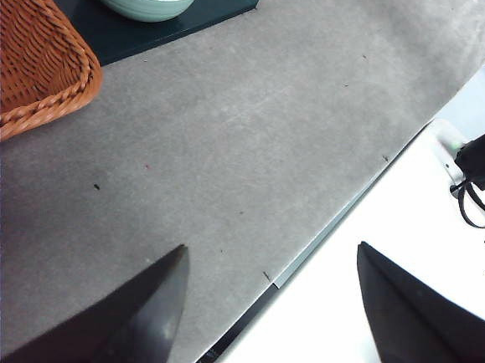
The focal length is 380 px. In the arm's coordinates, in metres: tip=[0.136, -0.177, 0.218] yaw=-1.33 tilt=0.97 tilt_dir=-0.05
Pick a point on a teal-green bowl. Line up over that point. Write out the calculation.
Teal-green bowl: pixel (138, 7)
Going straight down, the gripper lands at: (171, 336)
Error right in the image ≈ -0.076 m
Error up in the image ≈ 0.262 m
Image right, in the arm's axes = (cos(yaw), sin(yaw)) = (cos(-1.33), sin(-1.33)) = (0.238, -0.971)
Image up, in the arm's axes = (-sin(yaw), cos(yaw)) = (0.971, 0.238)
Move = error right × image right + error up × image up = -0.076 × (0.238, -0.971) + 0.262 × (0.971, 0.238) = (0.236, 0.136) m
Target = tip + move = (0.136, -0.177) + (0.236, 0.136) = (0.372, -0.041) m
Length of the move = √(0.236² + 0.136²) = 0.272 m
Lined up to begin with (within 0.02 m)? 0.272 ≥ 0.02, so no
